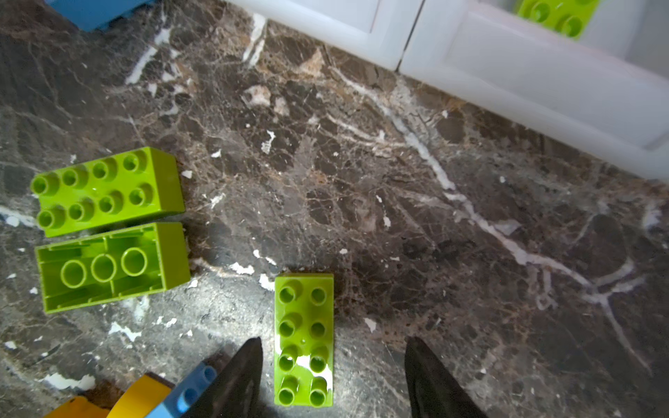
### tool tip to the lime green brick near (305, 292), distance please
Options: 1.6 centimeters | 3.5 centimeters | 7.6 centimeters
3.5 centimeters

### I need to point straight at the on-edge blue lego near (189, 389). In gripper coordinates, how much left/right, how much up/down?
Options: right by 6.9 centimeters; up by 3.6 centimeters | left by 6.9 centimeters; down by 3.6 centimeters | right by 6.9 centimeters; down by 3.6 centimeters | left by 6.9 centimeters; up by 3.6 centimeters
left by 6.9 centimeters; down by 3.6 centimeters

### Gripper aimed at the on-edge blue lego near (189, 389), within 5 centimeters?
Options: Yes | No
No

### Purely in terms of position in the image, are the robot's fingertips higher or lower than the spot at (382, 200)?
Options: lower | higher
lower

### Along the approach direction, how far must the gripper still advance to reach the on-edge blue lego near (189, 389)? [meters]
0.006 meters

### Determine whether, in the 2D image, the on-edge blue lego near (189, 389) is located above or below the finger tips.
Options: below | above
below

